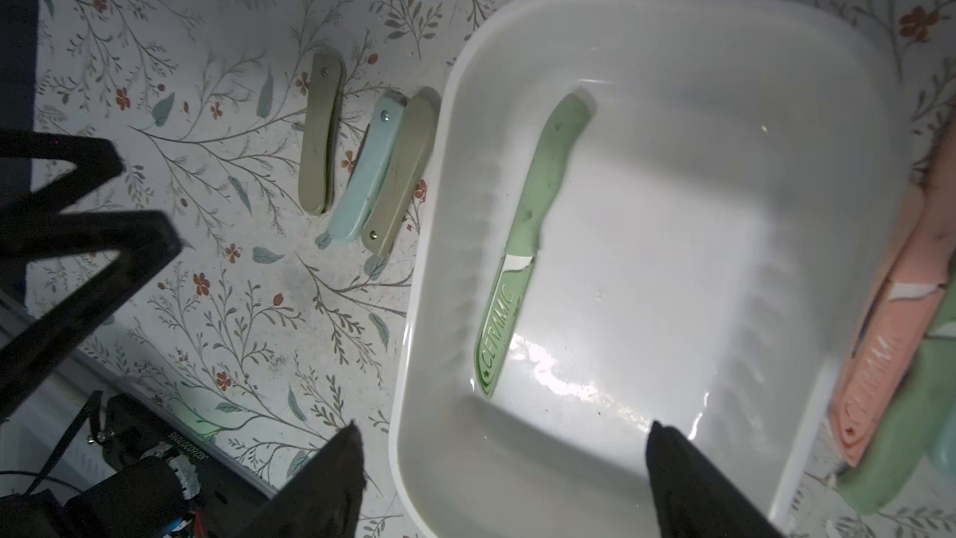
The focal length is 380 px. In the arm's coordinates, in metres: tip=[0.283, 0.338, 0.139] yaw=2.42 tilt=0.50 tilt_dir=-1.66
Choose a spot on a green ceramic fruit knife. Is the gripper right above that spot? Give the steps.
Green ceramic fruit knife: pixel (571, 115)
Where the gripper would land: (581, 314)
Error right in the image ≈ -0.007 m
Error up in the image ≈ 0.103 m
Image right, in the arm's axes = (cos(yaw), sin(yaw)) = (cos(2.42), sin(2.42)) = (-0.751, 0.661)
Image up, in the arm's axes = (-sin(yaw), cos(yaw)) = (-0.661, -0.751)
Move = error right · image right + error up · image up = -0.007 · (-0.751, 0.661) + 0.103 · (-0.661, -0.751) = (-0.063, -0.082) m
New position = tip + move = (0.283, 0.338) + (-0.063, -0.082) = (0.220, 0.256) m
Length of the move = √((-0.063)² + (-0.082)²) = 0.103 m
Lined up (within 0.02 m)? 0.103 ≥ 0.02, so no
